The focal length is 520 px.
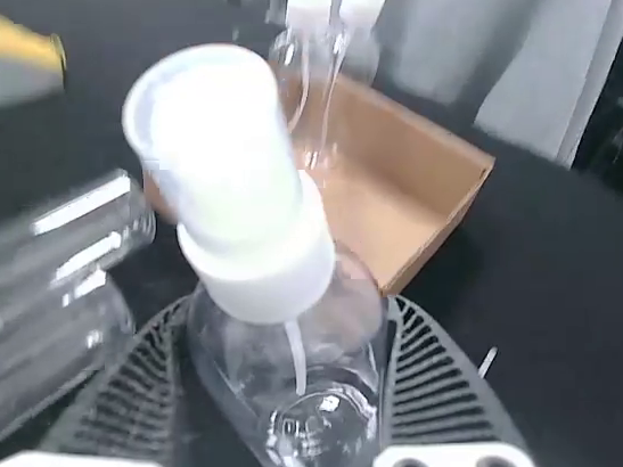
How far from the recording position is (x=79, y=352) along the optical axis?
0.715 ft

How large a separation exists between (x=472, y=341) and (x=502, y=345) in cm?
1.7

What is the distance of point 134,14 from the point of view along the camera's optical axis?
42.9cm

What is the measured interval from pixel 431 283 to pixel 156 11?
329 millimetres

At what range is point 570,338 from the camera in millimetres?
287

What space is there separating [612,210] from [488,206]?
0.10 metres

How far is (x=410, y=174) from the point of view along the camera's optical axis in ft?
1.14

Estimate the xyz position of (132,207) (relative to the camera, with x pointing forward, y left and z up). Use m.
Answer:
(0.263, 0.092, 0.013)

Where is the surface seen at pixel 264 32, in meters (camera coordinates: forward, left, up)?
(0.451, 0.041, 0.177)

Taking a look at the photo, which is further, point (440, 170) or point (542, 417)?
point (440, 170)

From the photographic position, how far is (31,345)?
215mm

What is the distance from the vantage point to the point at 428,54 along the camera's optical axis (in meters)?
0.68

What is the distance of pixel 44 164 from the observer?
11.73 inches

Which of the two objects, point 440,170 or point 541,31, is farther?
point 541,31

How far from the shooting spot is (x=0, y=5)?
401mm

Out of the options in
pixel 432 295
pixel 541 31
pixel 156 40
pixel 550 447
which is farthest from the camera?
pixel 541 31

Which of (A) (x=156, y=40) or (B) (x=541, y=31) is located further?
(B) (x=541, y=31)

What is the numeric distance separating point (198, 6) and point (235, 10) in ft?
0.11

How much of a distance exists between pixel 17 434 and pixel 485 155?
339 millimetres

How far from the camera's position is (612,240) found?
35.1cm

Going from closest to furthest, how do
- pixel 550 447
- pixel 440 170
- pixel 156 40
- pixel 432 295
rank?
pixel 550 447
pixel 432 295
pixel 440 170
pixel 156 40

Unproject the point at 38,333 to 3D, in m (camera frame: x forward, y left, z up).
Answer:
(0.219, 0.116, -0.042)

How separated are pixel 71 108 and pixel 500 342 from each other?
0.30 meters
